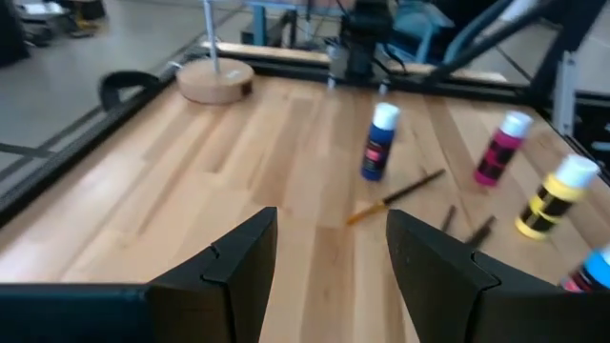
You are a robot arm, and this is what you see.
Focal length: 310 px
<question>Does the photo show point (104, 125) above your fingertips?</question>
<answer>Yes.</answer>
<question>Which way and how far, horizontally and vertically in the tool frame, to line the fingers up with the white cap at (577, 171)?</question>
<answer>Move the gripper 25.0cm to the right and 4.3cm down.</answer>
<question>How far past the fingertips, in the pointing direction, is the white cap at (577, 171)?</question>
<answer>18.2cm forward.</answer>
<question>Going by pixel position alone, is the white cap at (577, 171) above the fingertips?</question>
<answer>Yes.</answer>
